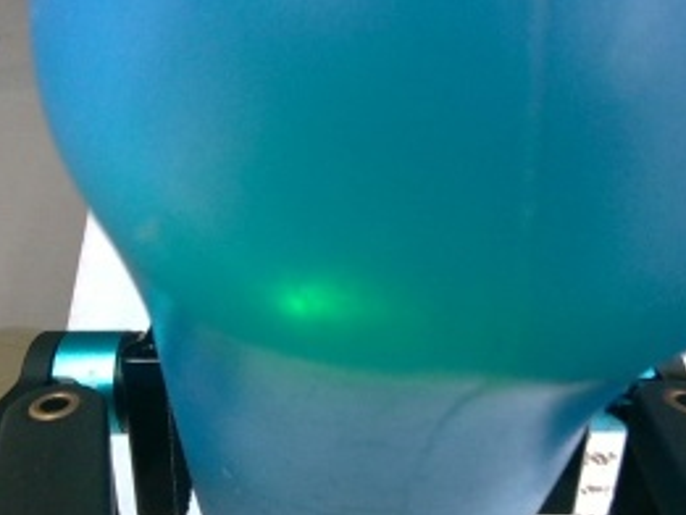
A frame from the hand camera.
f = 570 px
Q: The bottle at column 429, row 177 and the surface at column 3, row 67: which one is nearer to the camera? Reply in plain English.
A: Going with the bottle at column 429, row 177.
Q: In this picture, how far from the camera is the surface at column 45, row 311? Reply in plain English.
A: Depth: 105.2 cm.
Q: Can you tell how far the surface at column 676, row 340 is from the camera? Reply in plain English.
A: That's 4.8 cm.
